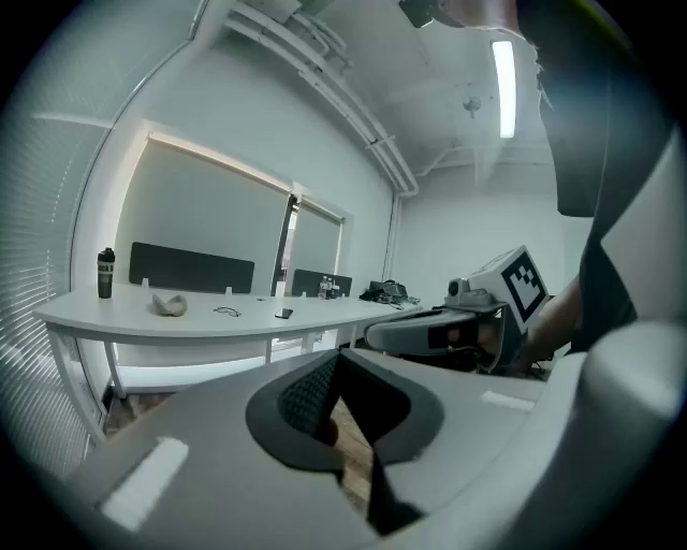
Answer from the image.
Operator: Tell me the depth offset from the spot at pixel (244, 304) to the spot at pixel (353, 202). Report lengths in m. Just the number.
Robot: 1.23
Operator: Tell me the depth offset from the spot at pixel (237, 349) to the spot at pixel (347, 154). Report lengths in m. Just the number.
Robot: 0.79
Operator: Tell me the depth offset from the spot at pixel (232, 349) to the spot at pixel (433, 141). Report lengths in m. Just the number.
Robot: 1.23
Operator: depth of the spot at pixel (369, 223)
Report lengths in m. Just the number.
Robot: 2.41
Operator: I'd like to know the distance between the spot at pixel (347, 154) and the spot at pixel (237, 349). Report lengths in m. Just the number.
Robot: 2.58
